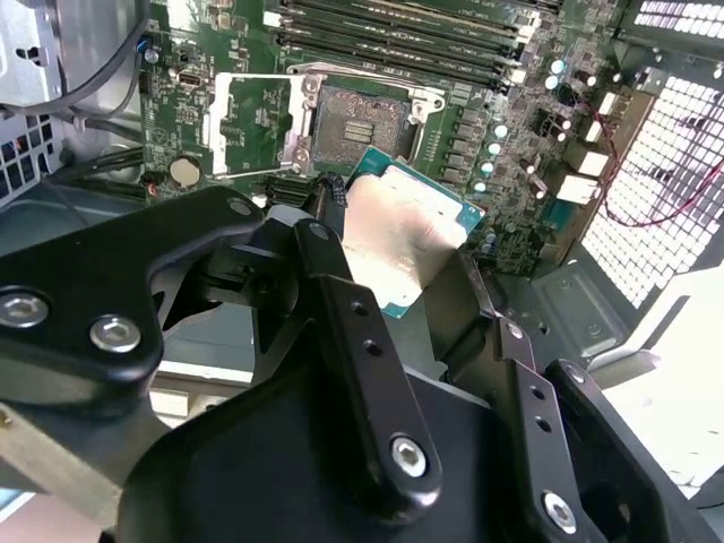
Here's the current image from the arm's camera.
Quick one: depth of point [306, 453]?
A) 0.13 m
B) 0.07 m
C) 0.03 m
D) 0.02 m
=> B
Quick one: depth of point [524, 325]?
A) 0.50 m
B) 0.31 m
=> B
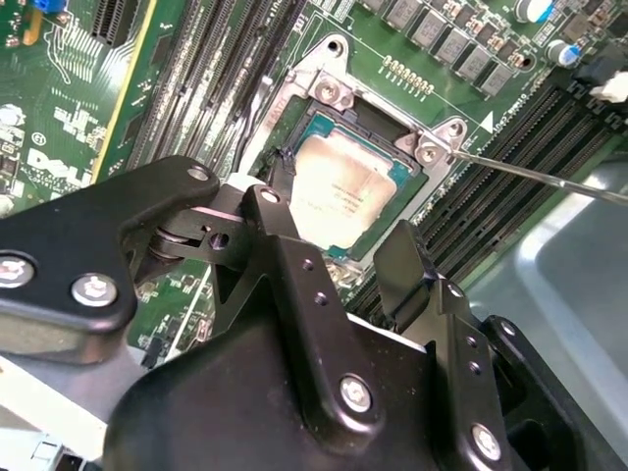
Quick one: depth of point [74, 338]?
A) 0.06 m
B) 0.03 m
C) 0.10 m
=> A
Quick one: depth of point [549, 291]?
A) 0.31 m
B) 0.16 m
=> B
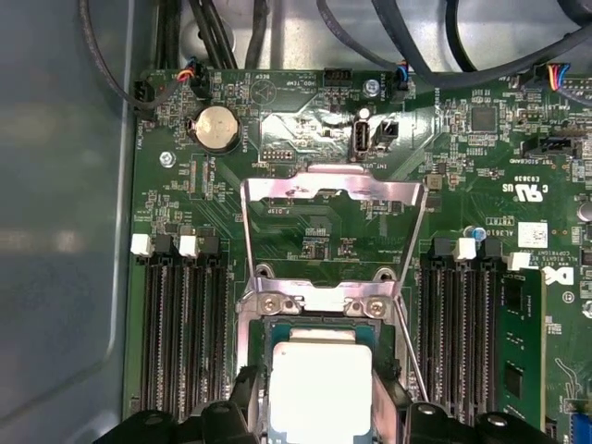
Quick one: depth of point [440, 301]?
A) 0.16 m
B) 0.08 m
C) 0.62 m
D) 0.32 m
=> A
Quick one: depth of point [378, 247]?
A) 0.26 m
B) 0.17 m
C) 0.11 m
=> B
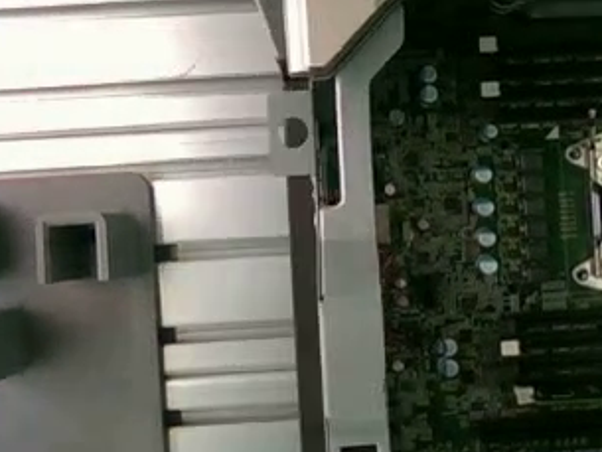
Quick one: depth of point [91, 376]?
A) 2.28 m
B) 0.38 m
C) 0.69 m
D) 1.25 m
=> B
Quick one: depth of point [524, 287]?
A) 0.71 m
B) 0.36 m
C) 0.18 m
D) 0.09 m
=> B
